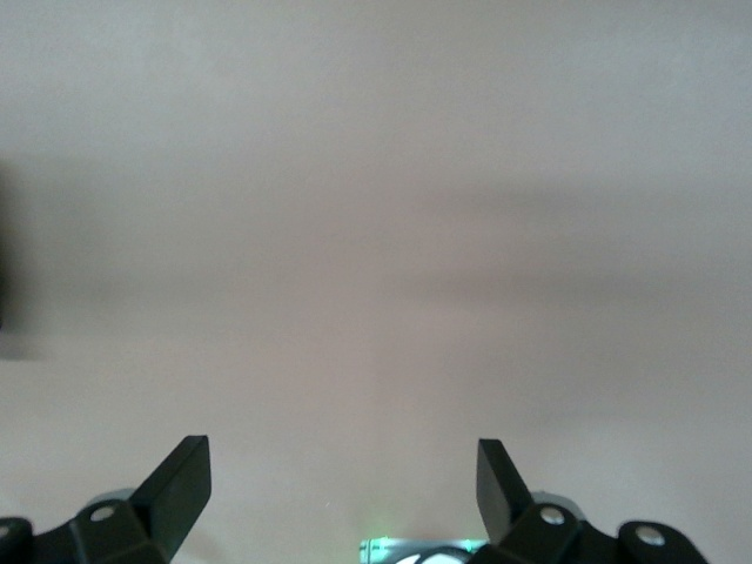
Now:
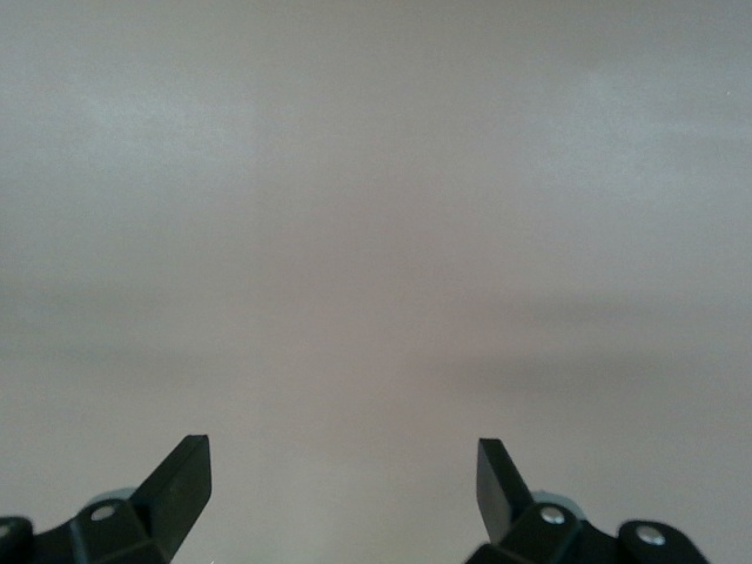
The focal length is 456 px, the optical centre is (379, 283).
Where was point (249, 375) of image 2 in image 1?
[372, 347]
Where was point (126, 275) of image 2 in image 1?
[253, 255]
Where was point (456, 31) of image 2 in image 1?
out of view
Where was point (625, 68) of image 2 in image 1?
out of view
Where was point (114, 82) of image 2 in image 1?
[238, 56]
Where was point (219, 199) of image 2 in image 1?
[347, 179]
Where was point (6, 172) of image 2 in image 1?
[129, 154]
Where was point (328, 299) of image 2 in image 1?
[452, 276]
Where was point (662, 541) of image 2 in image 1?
on the gripper
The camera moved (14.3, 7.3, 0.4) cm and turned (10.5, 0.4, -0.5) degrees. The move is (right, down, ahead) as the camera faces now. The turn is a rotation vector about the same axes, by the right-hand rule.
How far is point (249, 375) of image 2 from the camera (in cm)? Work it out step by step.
Same point in image 1: (372, 347)
Lens distortion: small
Without the rotation = (372, 347) rotated by (-10.5, -0.4, 0.5) degrees = (367, 435)
Shift in x = 367 - 249 = 118 px
Pixels from centre = 367 - 379 = -12 px
Depth = (focal length · move right - pixels from centre · move ahead) / shift = (456 · 14.3 - (-12) · 0.4) / 118 = (6520.8 - (-4.8)) / 118 = 6525.6 / 118 = 55.3 cm
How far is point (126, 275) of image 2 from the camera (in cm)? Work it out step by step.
Same point in image 1: (253, 255)
Lens distortion: small
Without the rotation = (253, 255) rotated by (-10.5, -0.4, 0.5) degrees = (249, 338)
Shift in x = 249 - 126 = 123 px
Pixels from centre = 249 - 379 = -130 px
Depth = (focal length · move right - pixels from centre · move ahead) / shift = (456 · 14.3 - (-130) · 0.4) / 123 = (6520.8 - (-52)) / 123 = 6572.8 / 123 = 53.4 cm
